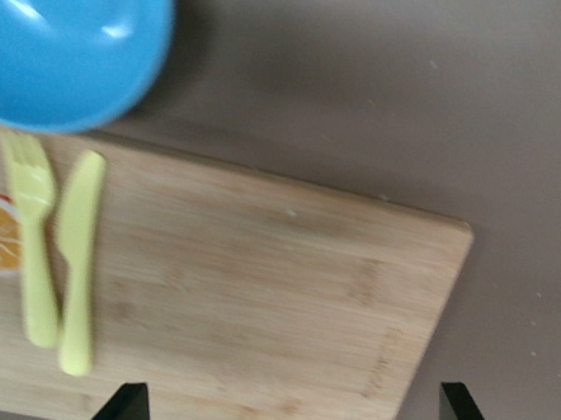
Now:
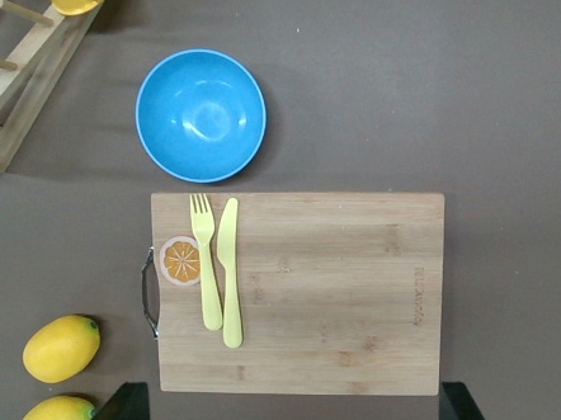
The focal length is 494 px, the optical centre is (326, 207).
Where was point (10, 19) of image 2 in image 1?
out of view
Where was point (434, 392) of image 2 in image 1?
out of view
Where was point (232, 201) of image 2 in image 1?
[92, 157]
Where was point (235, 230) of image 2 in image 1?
[93, 207]
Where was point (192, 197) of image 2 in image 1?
[10, 134]
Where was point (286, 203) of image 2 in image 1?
[194, 184]
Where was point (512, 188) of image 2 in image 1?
out of view
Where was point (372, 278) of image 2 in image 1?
[316, 327]
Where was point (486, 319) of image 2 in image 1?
hidden
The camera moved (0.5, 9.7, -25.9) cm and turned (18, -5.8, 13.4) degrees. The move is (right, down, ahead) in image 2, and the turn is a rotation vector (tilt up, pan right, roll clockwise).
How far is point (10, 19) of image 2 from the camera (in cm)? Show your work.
In image 1: out of view, so can't triangulate
Depth by eye ≈ 54.0 cm
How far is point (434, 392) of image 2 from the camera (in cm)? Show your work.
In image 1: out of view, so can't triangulate
Depth by eye ≈ 56.6 cm
